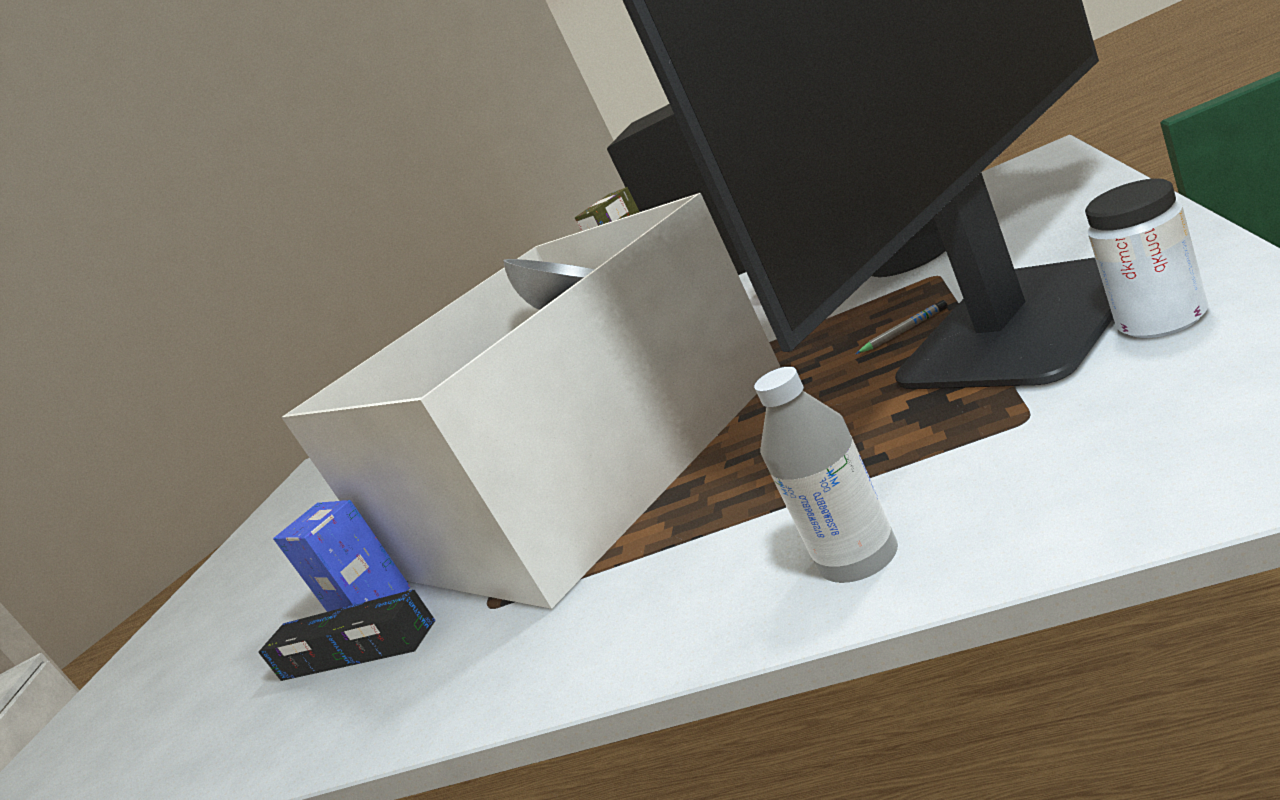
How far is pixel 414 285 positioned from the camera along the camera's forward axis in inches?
196.32

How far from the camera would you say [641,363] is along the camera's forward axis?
2.839 feet

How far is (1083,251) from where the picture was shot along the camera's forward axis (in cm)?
91.6

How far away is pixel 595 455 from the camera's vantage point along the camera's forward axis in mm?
820

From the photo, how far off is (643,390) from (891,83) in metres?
0.352

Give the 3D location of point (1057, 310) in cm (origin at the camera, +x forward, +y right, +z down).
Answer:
(80.3, 37.9, -8.1)

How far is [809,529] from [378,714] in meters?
0.415

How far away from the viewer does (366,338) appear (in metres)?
4.717

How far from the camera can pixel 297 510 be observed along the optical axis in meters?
1.430

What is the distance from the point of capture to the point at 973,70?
77.9 cm

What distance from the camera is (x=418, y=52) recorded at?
5216 mm

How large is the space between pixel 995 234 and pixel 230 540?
1253mm

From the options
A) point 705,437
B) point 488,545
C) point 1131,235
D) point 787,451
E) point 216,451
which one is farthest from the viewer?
point 216,451

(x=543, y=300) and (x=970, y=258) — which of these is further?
(x=543, y=300)

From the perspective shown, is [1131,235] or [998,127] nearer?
[1131,235]

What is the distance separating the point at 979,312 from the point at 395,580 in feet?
2.141

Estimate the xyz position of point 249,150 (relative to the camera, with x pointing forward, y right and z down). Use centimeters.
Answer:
(436.8, -193.0, -123.3)
